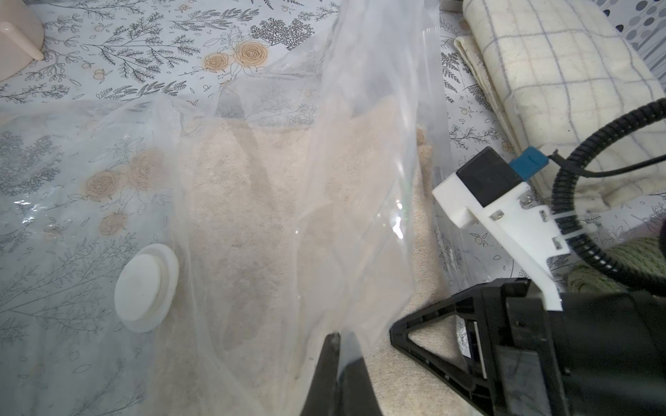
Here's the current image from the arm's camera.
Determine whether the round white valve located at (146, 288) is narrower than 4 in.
yep

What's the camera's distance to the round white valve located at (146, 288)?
18.0 cm

